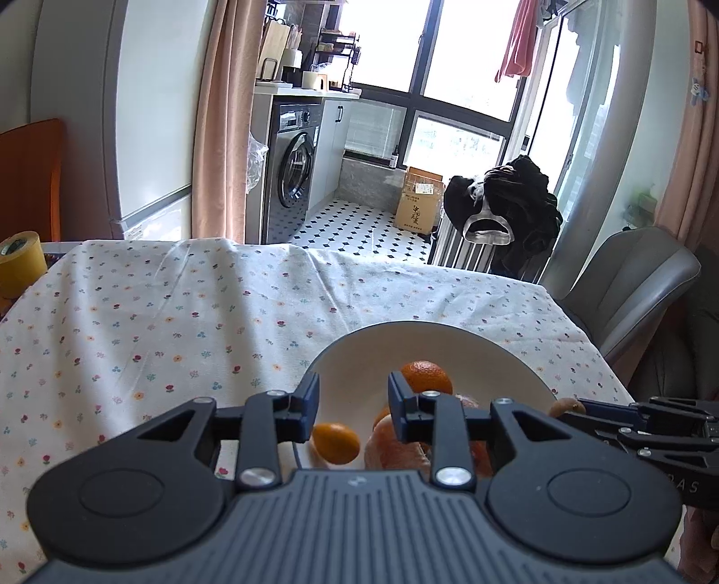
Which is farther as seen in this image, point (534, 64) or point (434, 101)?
point (434, 101)

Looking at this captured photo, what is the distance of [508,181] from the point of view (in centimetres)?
102.1

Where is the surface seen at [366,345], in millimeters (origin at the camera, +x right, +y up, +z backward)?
(9, -35, -255)

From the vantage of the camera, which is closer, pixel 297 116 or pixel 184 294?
pixel 184 294

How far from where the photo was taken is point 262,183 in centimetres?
147.2

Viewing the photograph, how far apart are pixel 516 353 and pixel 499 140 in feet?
8.422

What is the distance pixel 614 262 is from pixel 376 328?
111.7 centimetres

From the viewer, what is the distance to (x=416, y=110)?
7.610ft

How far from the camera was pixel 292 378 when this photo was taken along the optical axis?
0.254 metres

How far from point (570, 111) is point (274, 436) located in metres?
2.069

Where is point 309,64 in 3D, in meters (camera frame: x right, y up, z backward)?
(-0.365, 1.872, -2.161)

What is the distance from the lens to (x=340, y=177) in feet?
8.768

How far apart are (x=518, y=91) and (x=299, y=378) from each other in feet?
8.756

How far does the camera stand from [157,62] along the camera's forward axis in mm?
595

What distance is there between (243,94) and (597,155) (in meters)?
1.268

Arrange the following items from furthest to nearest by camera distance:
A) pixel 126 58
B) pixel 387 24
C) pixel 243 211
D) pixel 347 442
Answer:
pixel 387 24 → pixel 243 211 → pixel 126 58 → pixel 347 442

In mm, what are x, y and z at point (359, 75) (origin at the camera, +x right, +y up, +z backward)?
(35, 1826, -2281)

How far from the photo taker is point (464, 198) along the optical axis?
1.089 metres

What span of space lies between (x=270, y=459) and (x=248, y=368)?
0.192m

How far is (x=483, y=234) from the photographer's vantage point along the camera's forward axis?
3.618 ft

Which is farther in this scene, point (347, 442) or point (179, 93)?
point (179, 93)

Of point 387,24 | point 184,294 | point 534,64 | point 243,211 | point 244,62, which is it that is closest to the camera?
point 184,294

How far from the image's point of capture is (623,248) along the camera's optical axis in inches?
34.81
